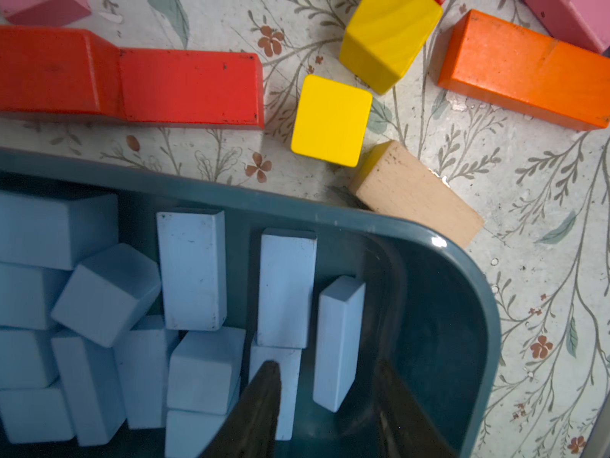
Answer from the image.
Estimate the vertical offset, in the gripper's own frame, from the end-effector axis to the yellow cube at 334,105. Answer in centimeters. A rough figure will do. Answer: It's 8cm up.
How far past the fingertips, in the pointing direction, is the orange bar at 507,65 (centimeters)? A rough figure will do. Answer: Estimated 8cm.
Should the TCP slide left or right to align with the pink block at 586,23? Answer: Right!
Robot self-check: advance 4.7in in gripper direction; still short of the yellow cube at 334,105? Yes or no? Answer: No.
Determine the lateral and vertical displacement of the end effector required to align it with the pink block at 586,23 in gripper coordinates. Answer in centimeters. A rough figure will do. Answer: Move 12cm right and 11cm up.
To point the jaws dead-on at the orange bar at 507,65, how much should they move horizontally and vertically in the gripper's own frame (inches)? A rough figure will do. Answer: The gripper should go 3in right and 4in up.
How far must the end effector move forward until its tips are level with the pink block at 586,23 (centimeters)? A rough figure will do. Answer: Approximately 8cm.
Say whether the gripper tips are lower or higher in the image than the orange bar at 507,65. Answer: In the image, the gripper tips appear lower than the orange bar at 507,65.
